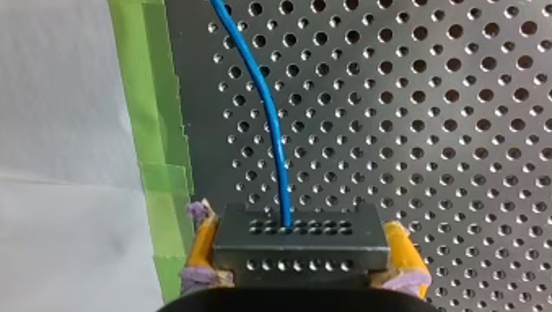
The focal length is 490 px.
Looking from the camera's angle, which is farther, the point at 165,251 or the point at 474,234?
the point at 165,251

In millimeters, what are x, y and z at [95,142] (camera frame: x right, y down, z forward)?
(-141, -11, 389)

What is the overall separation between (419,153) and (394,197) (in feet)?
0.12

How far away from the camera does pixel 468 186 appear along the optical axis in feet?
1.08

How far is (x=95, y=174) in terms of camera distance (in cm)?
40.5

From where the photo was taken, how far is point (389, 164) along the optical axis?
0.34 m

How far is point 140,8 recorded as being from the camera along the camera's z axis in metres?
0.33

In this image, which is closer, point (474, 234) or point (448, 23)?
point (448, 23)

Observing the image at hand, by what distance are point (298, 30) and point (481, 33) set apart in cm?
10.8

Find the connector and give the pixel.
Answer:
(298, 239)

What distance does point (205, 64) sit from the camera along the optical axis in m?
0.33

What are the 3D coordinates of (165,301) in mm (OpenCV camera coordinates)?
(-101, 133, 452)

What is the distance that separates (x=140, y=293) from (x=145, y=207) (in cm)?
10.1

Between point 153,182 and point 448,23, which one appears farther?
point 153,182

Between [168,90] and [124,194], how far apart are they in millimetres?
107

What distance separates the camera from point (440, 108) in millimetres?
309

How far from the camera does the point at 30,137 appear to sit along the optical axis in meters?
0.41

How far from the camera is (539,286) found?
0.36 m
